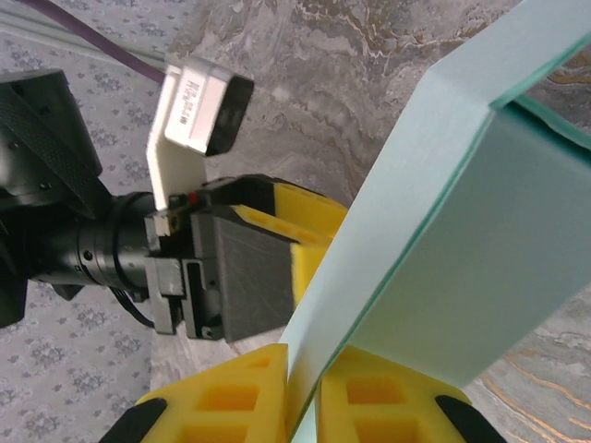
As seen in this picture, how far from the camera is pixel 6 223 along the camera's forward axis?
199 millimetres

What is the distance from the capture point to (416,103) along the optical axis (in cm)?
7.7

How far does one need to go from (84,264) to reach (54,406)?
0.60 metres

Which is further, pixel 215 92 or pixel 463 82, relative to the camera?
pixel 215 92

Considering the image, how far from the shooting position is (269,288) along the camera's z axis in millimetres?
151

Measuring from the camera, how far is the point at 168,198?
0.594 ft

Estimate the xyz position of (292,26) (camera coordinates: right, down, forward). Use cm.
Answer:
(-0.4, -18.3, 33.4)

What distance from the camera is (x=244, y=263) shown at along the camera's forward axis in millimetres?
150

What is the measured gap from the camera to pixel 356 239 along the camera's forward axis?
0.08 m

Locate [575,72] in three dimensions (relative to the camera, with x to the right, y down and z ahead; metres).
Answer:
(0.116, -0.062, 0.149)

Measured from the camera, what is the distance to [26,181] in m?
0.18

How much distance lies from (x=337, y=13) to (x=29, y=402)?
75.0 cm

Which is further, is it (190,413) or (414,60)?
(414,60)

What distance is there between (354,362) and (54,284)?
21.9 centimetres

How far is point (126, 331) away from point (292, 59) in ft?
2.02

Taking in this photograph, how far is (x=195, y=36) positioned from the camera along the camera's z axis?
0.57 m

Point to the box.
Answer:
[462, 277]

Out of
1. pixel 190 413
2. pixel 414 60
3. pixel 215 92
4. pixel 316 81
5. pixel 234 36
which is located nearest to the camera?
pixel 190 413
